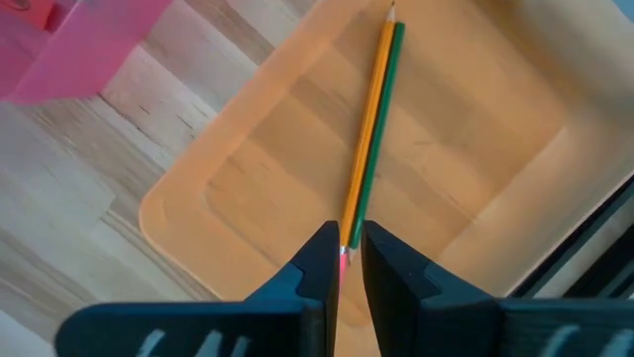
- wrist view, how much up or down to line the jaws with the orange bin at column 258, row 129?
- Up 0.9cm.
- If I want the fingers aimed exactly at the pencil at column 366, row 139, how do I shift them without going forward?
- Right 2.0cm; up 0.2cm.
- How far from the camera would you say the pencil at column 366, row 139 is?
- 23.0cm.
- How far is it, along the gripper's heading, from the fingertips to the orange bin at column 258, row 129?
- 13.3cm.
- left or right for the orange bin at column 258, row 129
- Left.
